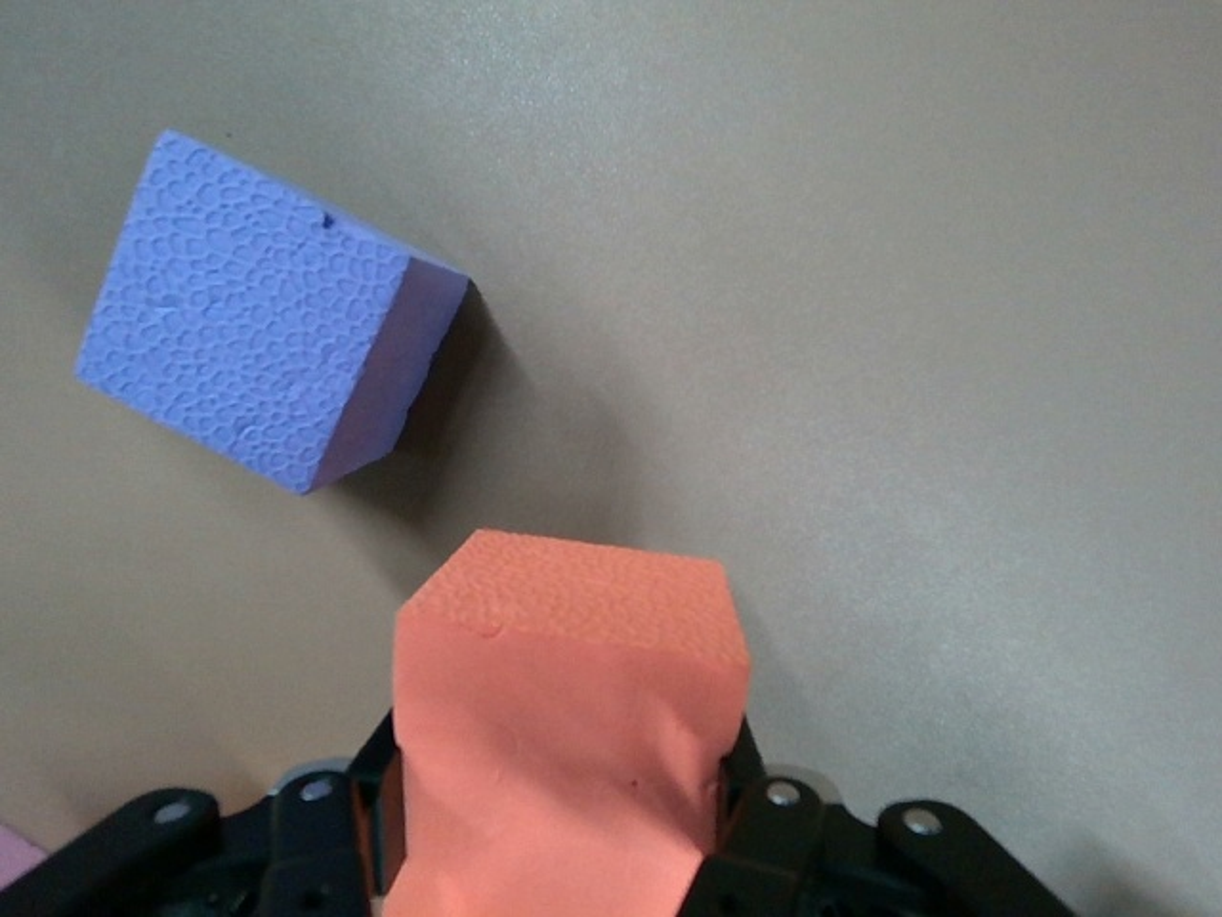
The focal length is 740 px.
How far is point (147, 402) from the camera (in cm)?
16.5
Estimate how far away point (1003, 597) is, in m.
0.222
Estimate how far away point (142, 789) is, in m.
0.250
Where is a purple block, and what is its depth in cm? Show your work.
Pixel: (237, 316)
Edges: (198, 442), (322, 202)
Span in pixels = sqrt((322 - 198)^2 + (442 - 202)^2) = 270 px
Actual span: about 6.0 cm
Depth = focal length * actual span / span in pixels = 740 * 6.0 / 270 = 16.4 cm
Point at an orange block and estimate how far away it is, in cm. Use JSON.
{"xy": [568, 707], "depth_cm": 12.3}
